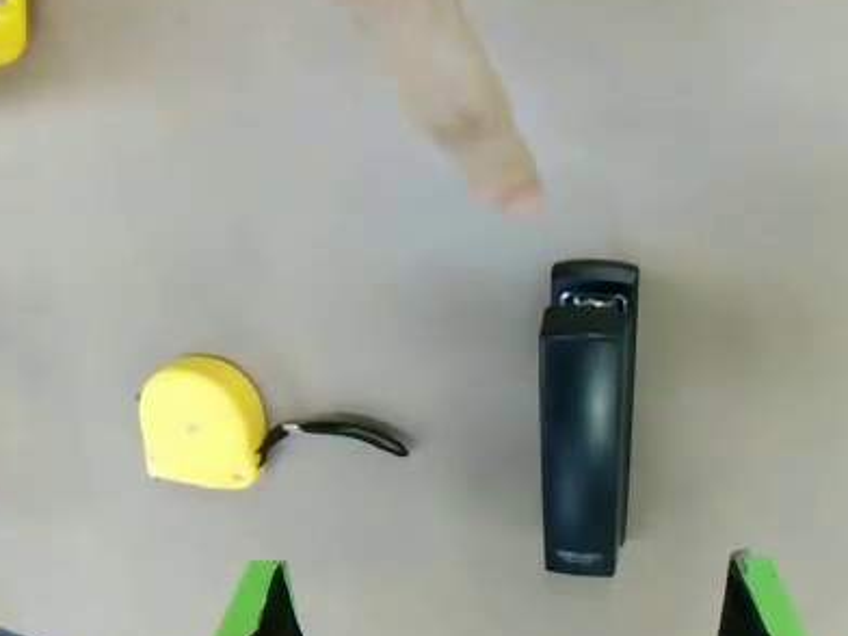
the stapler width across - 3 centimetres.
the stapler long side - 12 centimetres.
